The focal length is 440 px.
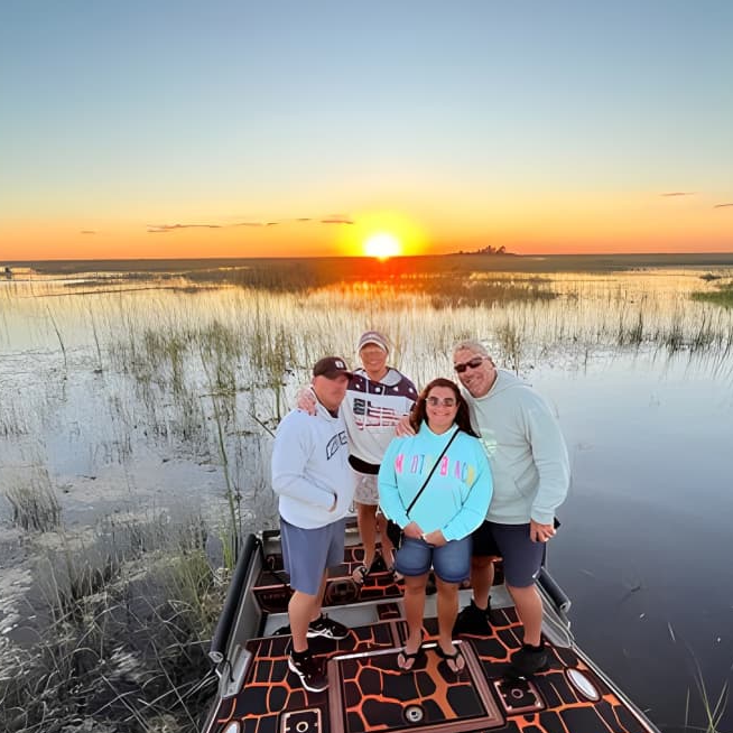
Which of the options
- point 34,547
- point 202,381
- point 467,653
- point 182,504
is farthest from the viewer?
point 202,381

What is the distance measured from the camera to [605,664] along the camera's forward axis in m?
3.26

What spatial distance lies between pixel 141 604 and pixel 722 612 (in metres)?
4.95

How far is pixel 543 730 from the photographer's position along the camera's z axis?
216 cm

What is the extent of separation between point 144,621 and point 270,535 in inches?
48.8

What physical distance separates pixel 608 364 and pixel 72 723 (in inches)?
423

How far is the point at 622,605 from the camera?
378 centimetres

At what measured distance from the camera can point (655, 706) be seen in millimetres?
2930

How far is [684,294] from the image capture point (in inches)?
649

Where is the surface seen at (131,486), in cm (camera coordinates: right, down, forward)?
(-301, 155, 564)

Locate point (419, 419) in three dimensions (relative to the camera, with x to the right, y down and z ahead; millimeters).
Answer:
(310, 310, 2547)

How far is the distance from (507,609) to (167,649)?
2.58 m

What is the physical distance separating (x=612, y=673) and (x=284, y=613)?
248cm

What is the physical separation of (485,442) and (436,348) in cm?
866

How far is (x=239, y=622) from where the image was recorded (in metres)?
2.77

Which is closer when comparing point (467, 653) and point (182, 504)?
point (467, 653)

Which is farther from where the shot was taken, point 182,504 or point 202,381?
point 202,381

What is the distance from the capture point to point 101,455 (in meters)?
6.40

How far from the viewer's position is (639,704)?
2949 mm

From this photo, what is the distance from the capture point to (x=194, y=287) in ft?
69.1

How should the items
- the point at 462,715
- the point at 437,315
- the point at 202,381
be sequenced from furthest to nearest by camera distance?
the point at 437,315 > the point at 202,381 > the point at 462,715

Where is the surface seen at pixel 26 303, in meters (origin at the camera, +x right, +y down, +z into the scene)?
(-11.23, -2.08, 14.74)

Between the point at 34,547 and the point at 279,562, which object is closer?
the point at 279,562
